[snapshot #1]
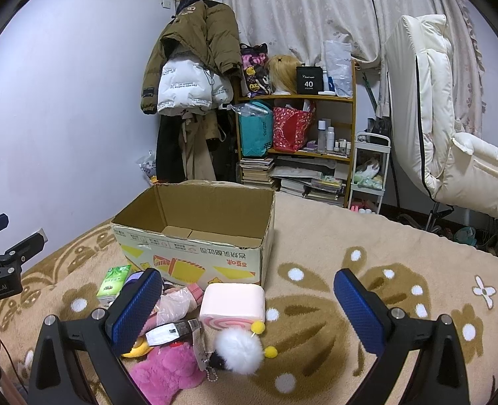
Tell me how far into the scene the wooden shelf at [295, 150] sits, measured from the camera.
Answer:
Relative to the camera, the wooden shelf at [295, 150] sits at a depth of 1107 millimetres.
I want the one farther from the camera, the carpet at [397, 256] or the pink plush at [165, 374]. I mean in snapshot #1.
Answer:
Of the carpet at [397, 256] and the pink plush at [165, 374], the camera is farther from the carpet.
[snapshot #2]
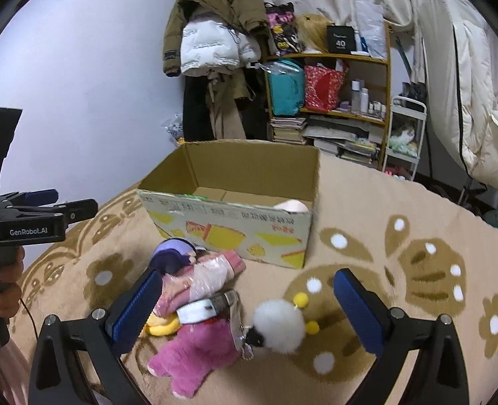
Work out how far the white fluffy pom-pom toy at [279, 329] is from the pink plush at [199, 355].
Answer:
A string stretched from the white fluffy pom-pom toy at [279, 329] to the pink plush at [199, 355] would measure 86 millimetres.
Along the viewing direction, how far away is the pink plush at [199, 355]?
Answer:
In this image, the depth of the pink plush at [199, 355] is roughly 159 millimetres.
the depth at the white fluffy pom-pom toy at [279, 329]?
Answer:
The image puts the white fluffy pom-pom toy at [279, 329] at a depth of 170 millimetres.
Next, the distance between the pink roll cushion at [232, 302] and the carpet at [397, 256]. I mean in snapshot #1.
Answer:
The distance from the pink roll cushion at [232, 302] to the carpet at [397, 256] is 336 millimetres.
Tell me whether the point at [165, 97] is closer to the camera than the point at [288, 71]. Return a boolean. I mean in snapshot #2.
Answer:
False
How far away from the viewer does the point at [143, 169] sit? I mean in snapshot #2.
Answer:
The z-distance from the camera to the point at [143, 169] is 1224 millimetres.
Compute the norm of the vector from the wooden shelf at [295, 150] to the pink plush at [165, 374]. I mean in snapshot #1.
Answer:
distance from the wooden shelf at [295, 150] to the pink plush at [165, 374] is roughly 1128 millimetres
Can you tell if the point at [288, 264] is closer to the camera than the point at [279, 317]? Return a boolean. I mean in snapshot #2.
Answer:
False
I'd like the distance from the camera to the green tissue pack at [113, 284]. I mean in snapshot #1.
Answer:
In camera coordinates, the green tissue pack at [113, 284] has a depth of 252 millimetres.
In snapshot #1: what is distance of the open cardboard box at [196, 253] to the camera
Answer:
The distance from the camera to the open cardboard box at [196, 253] is 246 millimetres.
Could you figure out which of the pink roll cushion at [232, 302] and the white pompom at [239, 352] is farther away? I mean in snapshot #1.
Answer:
Of the pink roll cushion at [232, 302] and the white pompom at [239, 352], the one with the larger depth is the pink roll cushion.
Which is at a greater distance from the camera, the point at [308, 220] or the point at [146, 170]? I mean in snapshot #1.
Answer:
Seen from the camera, of the point at [308, 220] and the point at [146, 170] the further one is the point at [146, 170].
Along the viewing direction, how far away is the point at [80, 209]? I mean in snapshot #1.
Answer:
Along the camera's viewing axis, the point at [80, 209] is 942 millimetres out.
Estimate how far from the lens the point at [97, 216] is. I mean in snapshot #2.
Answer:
The range from the camera to the point at [97, 216] is 431 millimetres.
